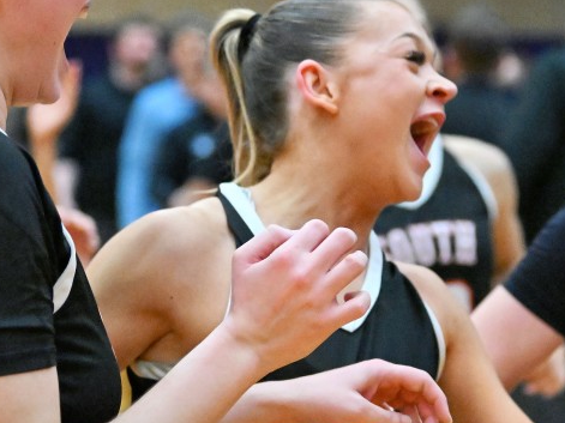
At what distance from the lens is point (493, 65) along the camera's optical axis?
6260 millimetres

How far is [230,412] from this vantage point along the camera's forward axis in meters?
2.11

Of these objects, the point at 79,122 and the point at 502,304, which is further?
the point at 79,122

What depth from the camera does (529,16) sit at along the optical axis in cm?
1436

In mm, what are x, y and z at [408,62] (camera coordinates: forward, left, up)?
(2630, -213, 251)

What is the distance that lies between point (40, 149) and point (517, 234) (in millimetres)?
1415

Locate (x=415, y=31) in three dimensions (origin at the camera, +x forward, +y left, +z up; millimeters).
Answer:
(2670, -229, 309)

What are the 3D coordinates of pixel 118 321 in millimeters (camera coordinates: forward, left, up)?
(2406, 254, -171)

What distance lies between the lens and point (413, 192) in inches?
102

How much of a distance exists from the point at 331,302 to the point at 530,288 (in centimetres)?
109

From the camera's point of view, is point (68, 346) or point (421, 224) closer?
point (68, 346)

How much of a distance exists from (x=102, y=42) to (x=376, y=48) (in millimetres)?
11134

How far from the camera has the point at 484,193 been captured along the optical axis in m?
4.07

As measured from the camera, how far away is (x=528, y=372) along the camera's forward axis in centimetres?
290

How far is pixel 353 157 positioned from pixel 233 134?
0.35m

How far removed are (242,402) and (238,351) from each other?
1.24 feet

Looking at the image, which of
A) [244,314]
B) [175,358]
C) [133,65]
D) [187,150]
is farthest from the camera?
[133,65]

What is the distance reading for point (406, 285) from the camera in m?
2.56

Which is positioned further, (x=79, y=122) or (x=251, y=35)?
(x=79, y=122)

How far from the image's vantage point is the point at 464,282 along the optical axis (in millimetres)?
3989

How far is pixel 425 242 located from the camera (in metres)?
3.94

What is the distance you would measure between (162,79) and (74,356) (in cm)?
790

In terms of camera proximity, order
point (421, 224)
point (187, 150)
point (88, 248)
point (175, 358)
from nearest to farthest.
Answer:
1. point (175, 358)
2. point (88, 248)
3. point (421, 224)
4. point (187, 150)
